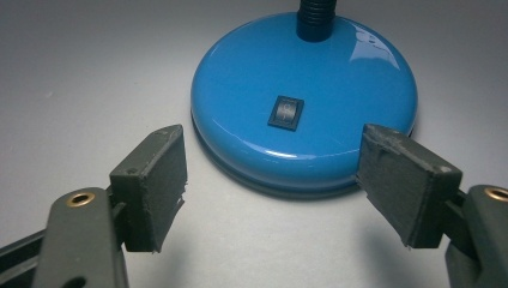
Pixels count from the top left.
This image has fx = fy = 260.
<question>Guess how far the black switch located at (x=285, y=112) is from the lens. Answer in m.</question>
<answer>0.140 metres.</answer>
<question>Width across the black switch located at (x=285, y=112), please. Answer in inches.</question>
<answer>0.6 inches.</answer>
